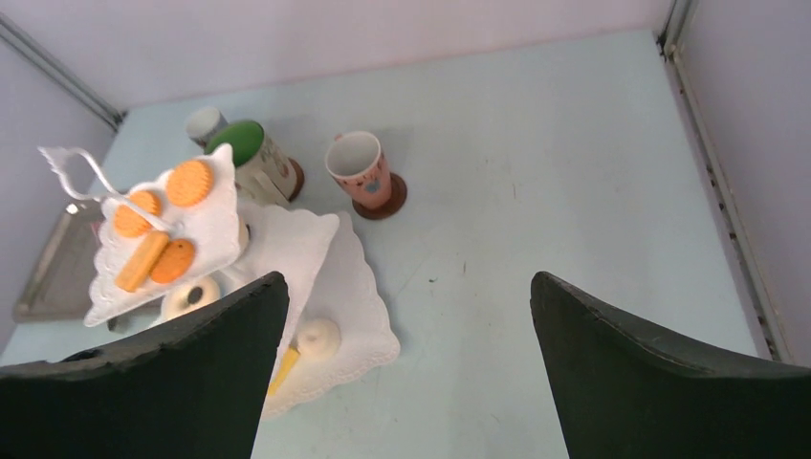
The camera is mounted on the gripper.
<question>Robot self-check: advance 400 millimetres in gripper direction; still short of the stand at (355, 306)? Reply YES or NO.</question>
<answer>NO</answer>
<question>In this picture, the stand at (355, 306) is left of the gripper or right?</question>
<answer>Left</answer>
